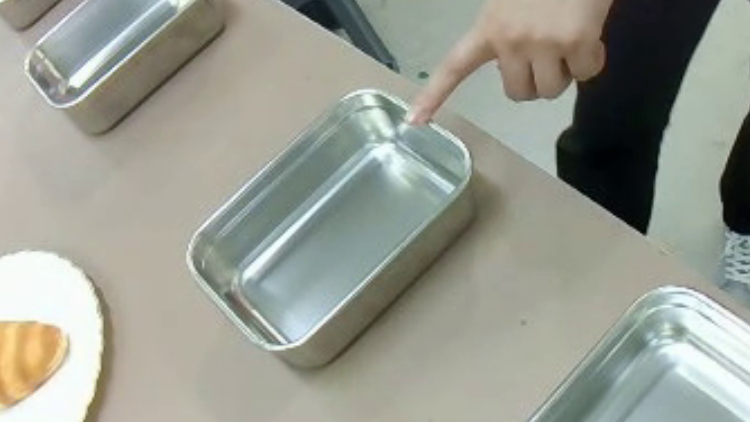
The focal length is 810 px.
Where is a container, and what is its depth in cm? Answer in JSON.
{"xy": [311, 250], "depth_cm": 57.8}
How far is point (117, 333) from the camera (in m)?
0.587
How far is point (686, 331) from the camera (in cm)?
45.1
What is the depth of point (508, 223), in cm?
54.6
